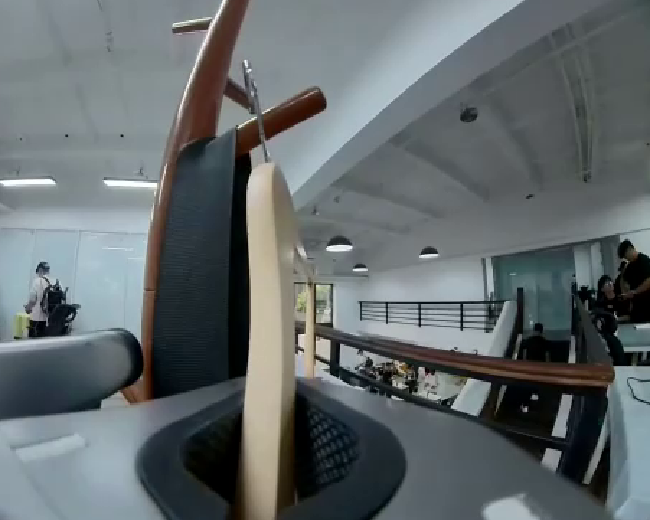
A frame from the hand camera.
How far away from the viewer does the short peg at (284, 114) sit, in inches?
4.7 in.

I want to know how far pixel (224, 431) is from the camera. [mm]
Depth: 62 mm.

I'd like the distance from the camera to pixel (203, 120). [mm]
Pixel (203, 120) sits about 118 mm away.

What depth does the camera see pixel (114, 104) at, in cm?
About 170.0 cm.

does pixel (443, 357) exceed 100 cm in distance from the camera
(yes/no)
No

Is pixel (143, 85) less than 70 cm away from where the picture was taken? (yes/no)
No

